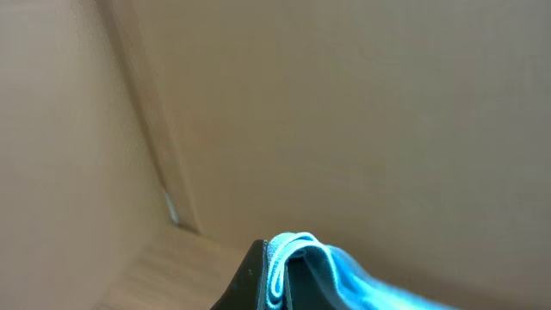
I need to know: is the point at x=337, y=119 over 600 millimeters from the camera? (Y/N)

N

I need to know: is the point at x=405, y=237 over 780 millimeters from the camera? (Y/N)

N

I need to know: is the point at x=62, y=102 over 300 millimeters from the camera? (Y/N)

Y

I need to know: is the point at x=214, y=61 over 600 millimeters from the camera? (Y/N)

N

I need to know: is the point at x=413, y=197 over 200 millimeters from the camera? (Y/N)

Y

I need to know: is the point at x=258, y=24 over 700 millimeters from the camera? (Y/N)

N

